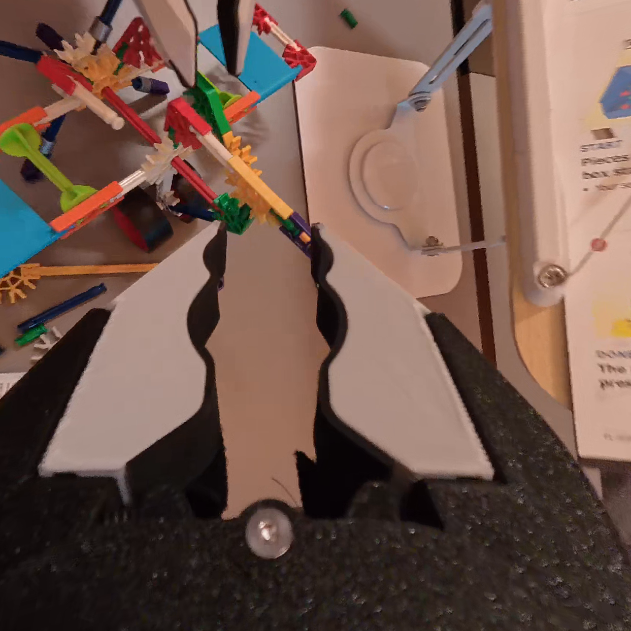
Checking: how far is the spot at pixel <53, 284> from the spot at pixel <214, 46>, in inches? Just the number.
7.1
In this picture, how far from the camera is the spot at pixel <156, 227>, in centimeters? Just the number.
23.8
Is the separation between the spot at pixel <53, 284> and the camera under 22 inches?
Yes.
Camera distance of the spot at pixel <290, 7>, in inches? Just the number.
12.5
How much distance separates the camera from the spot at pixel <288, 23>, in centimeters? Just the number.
31.7
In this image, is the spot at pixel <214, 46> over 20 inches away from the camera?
No.
